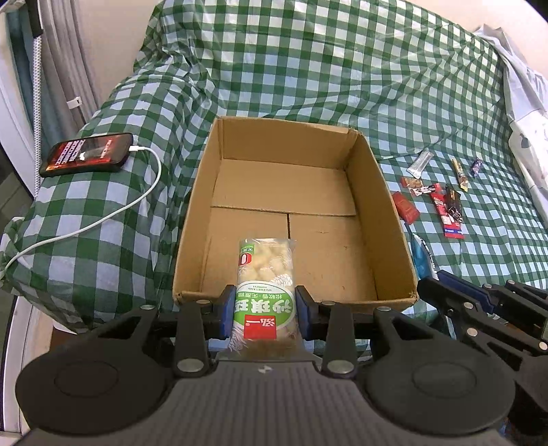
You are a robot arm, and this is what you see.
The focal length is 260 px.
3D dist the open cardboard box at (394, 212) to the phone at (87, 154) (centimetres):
44.8
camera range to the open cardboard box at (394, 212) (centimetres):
32.4
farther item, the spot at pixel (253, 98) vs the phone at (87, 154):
spot at pixel (253, 98)
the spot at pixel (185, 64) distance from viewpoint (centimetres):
54.0
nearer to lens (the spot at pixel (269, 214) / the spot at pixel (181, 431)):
spot at pixel (181, 431)
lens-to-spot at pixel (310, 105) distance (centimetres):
59.3
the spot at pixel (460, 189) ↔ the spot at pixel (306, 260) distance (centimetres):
53.8
